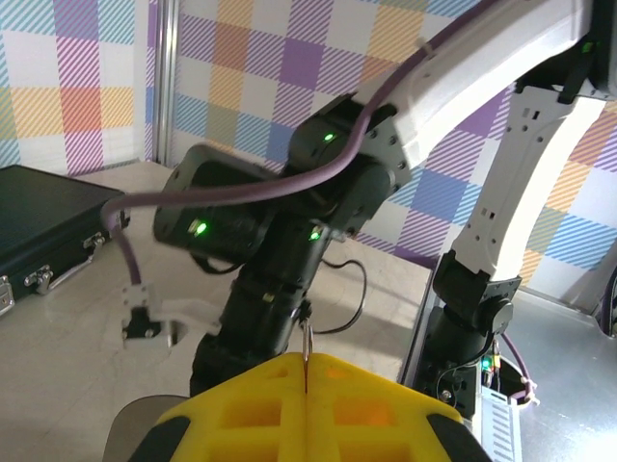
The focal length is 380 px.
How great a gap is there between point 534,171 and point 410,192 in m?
0.43

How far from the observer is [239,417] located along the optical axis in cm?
7.3

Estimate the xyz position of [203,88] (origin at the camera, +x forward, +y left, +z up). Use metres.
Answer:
(0.901, 0.237, 0.346)

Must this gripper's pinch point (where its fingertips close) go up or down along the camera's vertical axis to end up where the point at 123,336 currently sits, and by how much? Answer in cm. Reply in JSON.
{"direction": "down", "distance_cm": 4.1}

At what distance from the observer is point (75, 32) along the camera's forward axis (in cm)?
70.1

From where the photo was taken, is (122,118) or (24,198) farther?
(122,118)

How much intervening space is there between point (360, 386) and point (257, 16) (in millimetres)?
874

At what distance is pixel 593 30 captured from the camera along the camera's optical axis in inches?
11.21

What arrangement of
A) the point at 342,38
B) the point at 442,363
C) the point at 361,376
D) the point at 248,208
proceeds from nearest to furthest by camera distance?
the point at 361,376 < the point at 248,208 < the point at 442,363 < the point at 342,38

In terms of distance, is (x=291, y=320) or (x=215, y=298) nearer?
(x=291, y=320)

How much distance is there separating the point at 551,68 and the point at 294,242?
0.27 meters

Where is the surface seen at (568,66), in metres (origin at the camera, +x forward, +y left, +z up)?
(0.311, -0.220, 0.138)

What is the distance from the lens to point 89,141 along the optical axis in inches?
31.68

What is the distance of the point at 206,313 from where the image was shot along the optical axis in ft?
0.94

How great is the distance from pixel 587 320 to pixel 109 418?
76.0 cm

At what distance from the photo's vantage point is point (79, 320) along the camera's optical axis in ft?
1.41

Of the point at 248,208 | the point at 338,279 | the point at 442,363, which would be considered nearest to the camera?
the point at 248,208

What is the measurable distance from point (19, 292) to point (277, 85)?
0.62 metres

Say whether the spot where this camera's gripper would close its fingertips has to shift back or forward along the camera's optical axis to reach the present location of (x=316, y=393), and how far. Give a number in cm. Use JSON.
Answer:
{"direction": "back", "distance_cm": 2.2}

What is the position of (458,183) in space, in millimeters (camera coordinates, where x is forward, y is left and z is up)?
(733, -302, 96)

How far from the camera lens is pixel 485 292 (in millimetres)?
415

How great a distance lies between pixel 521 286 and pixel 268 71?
2.251 feet

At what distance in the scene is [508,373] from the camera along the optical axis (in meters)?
0.50

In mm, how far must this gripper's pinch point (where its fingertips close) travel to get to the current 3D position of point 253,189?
137

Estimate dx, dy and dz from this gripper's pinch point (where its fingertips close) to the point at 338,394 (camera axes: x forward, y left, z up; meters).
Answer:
(-0.021, -0.006, 0.004)

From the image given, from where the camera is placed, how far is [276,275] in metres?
0.26
